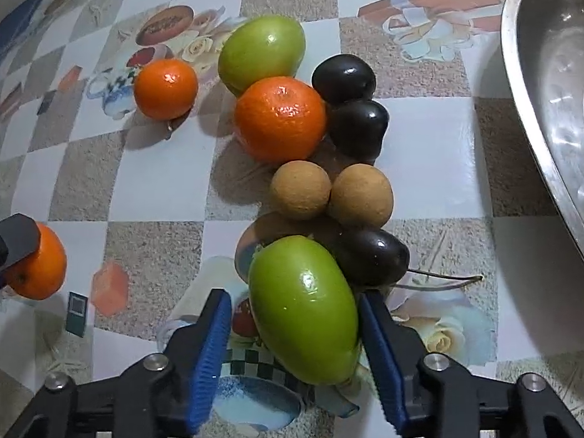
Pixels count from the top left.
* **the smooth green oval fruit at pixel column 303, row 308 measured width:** 3.4 centimetres
